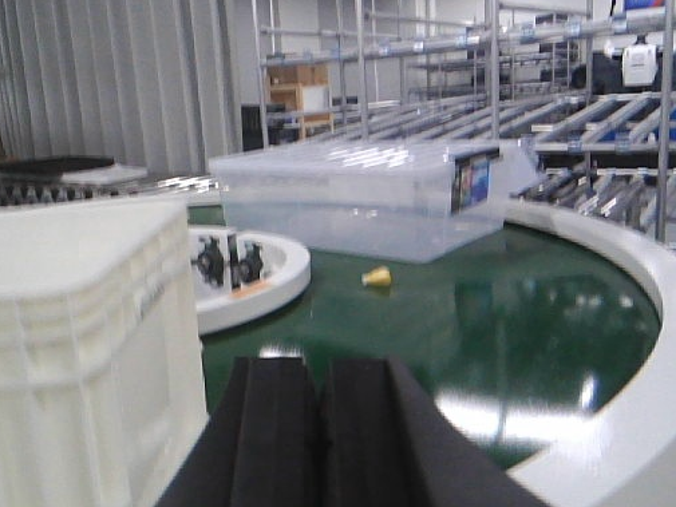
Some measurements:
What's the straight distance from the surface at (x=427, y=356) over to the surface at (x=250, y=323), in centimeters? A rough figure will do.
about 25 cm

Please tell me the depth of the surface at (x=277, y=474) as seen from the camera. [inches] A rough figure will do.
about 4 in

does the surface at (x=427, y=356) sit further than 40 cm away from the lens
yes

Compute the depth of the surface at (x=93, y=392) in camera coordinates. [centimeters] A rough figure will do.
about 36 cm

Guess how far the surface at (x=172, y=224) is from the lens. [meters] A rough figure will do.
about 0.50 m

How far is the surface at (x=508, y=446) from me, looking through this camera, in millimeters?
about 579 mm

